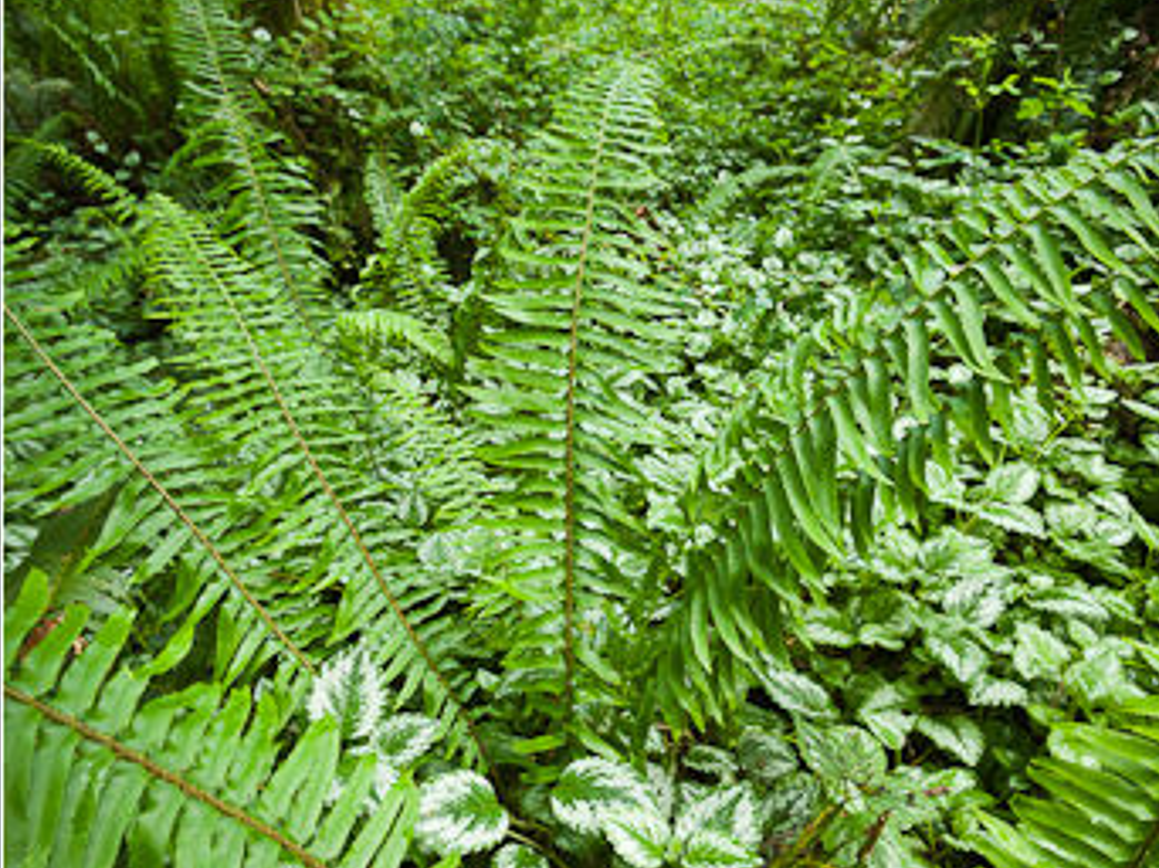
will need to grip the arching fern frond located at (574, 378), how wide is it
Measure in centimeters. The arching fern frond located at (574, 378) is approximately 16 cm in width.
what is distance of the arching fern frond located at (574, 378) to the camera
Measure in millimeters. The distance from the camera to the arching fern frond located at (574, 378) is 873 mm.
